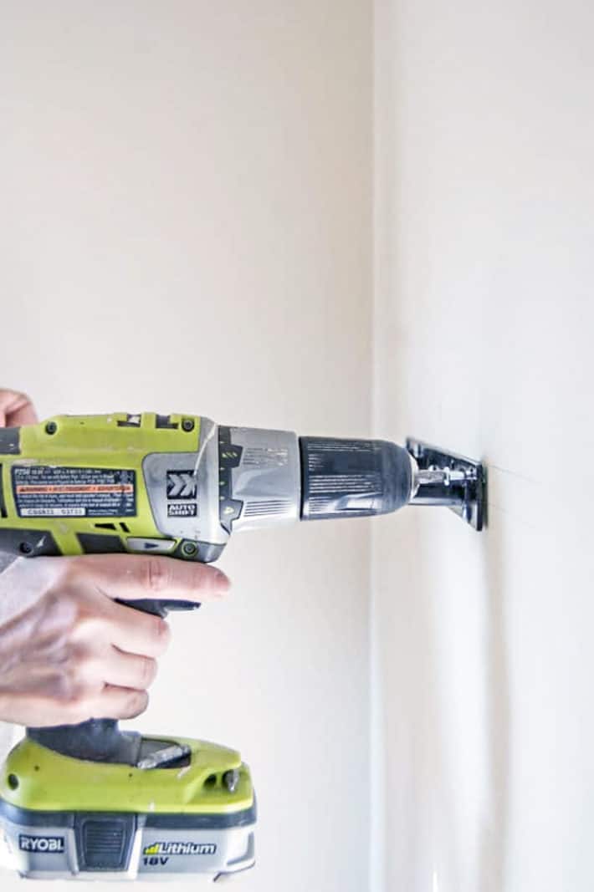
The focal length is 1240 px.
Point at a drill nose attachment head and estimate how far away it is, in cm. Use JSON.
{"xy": [448, 481], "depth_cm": 60.3}
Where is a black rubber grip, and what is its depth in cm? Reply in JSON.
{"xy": [353, 477], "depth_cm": 59.6}
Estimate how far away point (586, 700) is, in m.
0.459
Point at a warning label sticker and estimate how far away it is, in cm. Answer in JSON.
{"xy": [74, 491], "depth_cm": 59.8}
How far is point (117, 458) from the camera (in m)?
0.595
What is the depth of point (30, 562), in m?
0.616
